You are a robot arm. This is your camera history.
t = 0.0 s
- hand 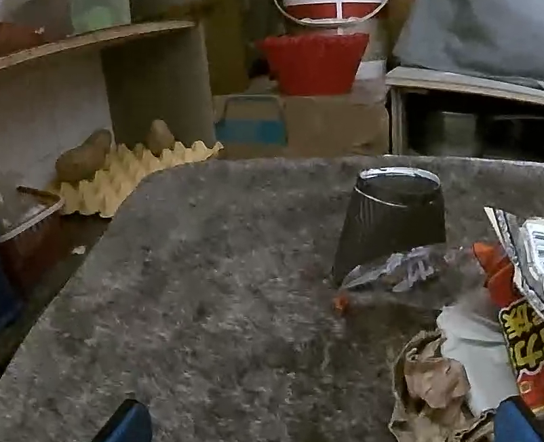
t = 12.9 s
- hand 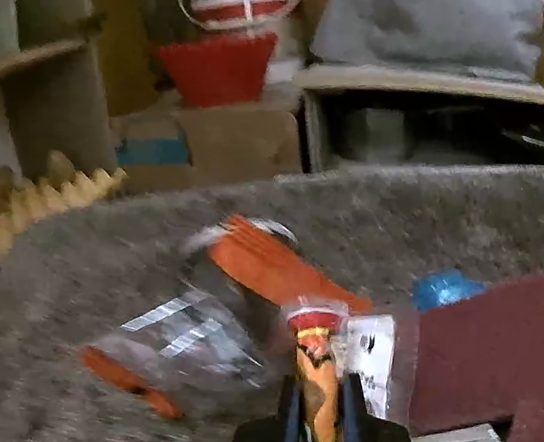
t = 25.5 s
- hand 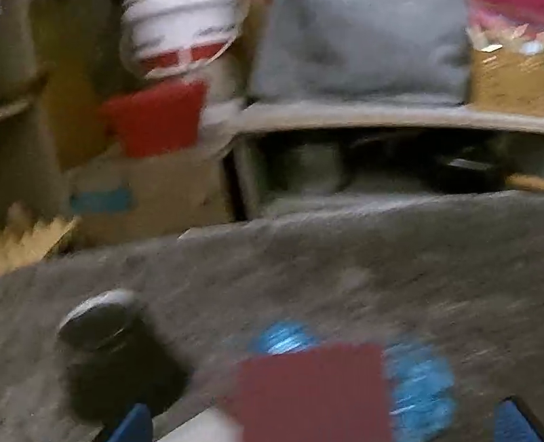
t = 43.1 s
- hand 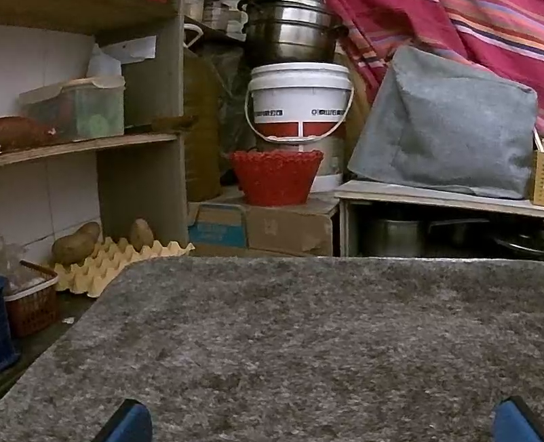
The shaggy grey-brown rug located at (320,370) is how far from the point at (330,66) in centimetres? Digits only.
96.6
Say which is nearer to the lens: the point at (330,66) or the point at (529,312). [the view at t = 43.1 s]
point at (529,312)
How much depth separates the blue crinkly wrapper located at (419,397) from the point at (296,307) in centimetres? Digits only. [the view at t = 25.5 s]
12.7
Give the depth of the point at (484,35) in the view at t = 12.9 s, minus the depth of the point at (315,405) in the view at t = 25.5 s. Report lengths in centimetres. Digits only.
48.2
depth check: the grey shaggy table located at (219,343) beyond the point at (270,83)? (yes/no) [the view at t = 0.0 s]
No.
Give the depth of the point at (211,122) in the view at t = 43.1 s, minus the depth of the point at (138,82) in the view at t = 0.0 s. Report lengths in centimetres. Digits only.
27.2
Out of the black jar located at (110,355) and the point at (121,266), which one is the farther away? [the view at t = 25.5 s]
point at (121,266)
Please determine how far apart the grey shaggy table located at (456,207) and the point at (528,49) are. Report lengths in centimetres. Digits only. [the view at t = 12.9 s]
57.0
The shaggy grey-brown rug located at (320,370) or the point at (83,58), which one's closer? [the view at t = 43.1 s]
shaggy grey-brown rug located at (320,370)
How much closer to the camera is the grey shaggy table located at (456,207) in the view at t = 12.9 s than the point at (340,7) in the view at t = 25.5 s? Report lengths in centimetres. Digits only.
41.6
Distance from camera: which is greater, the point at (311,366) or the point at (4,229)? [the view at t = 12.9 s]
point at (4,229)
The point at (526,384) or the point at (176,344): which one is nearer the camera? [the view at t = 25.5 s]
point at (526,384)
